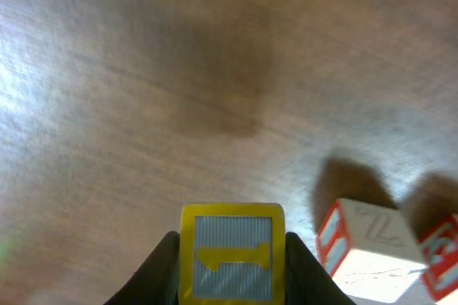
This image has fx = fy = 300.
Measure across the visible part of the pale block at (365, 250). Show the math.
Actual span: about 4.5 cm
Endpoints: (316, 239), (424, 264)
Span in the image = sqrt((424 - 316)^2 + (264 - 239)^2) = 111 px
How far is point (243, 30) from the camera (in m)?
0.104
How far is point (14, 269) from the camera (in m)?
0.198
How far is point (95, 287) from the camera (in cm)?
19.8
